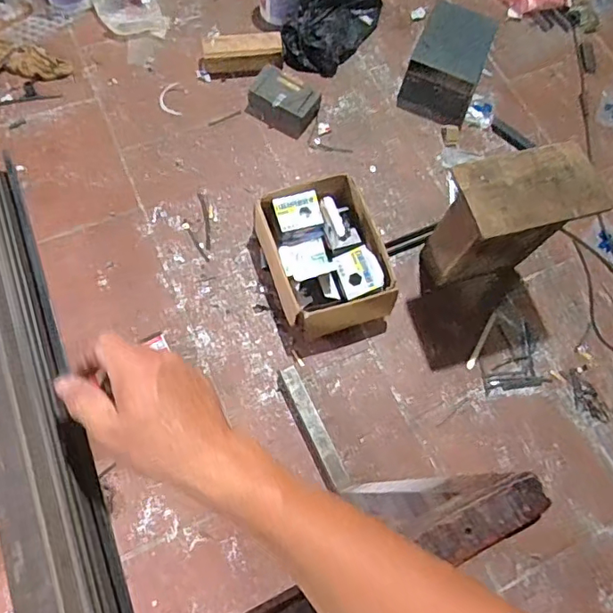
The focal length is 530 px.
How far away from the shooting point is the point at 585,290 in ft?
4.80

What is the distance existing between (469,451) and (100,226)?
110.6cm

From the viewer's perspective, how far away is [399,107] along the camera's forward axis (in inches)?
62.56

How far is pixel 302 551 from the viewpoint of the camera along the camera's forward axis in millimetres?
341

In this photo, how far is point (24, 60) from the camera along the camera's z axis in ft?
5.08

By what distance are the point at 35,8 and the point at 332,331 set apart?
138.7 cm

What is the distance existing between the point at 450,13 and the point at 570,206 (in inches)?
27.79

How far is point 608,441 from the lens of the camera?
4.297 ft

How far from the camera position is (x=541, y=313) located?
4.649ft

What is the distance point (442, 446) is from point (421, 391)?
13.8 cm

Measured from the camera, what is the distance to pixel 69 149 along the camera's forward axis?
1474 millimetres

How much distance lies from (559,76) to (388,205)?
75.2 centimetres

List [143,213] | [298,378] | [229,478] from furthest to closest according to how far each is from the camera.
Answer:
[143,213], [298,378], [229,478]

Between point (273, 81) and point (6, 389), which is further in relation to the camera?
point (273, 81)

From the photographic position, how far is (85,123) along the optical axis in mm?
1509

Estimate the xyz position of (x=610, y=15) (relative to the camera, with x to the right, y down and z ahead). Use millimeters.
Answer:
(1006, -962, 1734)

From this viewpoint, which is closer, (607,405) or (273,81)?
(607,405)

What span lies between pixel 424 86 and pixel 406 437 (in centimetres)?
99.5

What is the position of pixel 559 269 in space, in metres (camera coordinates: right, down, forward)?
(0.696, -0.102, 1.462)

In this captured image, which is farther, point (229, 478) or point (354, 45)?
point (354, 45)

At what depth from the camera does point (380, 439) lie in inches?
50.84

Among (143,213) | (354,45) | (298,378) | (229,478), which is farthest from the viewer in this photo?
(354,45)

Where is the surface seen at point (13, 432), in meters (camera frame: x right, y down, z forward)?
(-0.205, 0.088, 0.370)
